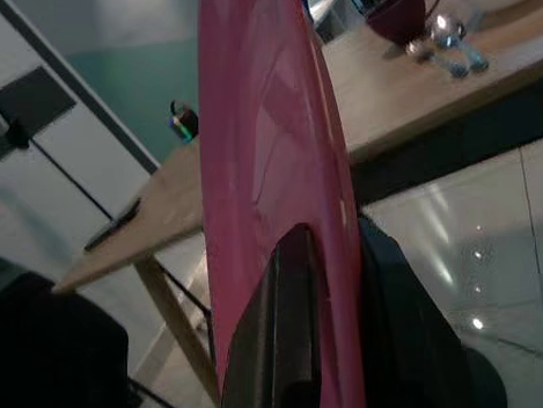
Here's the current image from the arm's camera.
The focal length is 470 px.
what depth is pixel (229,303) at about 19.1 centimetres
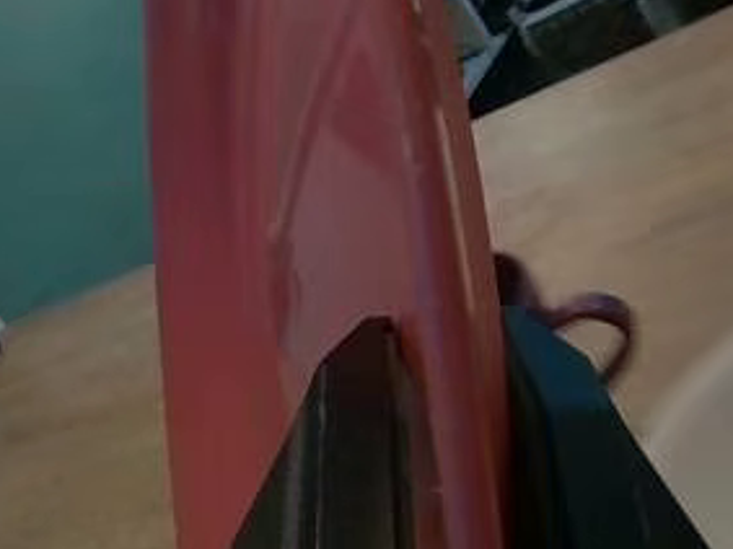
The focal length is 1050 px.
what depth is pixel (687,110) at about 47.0 centimetres
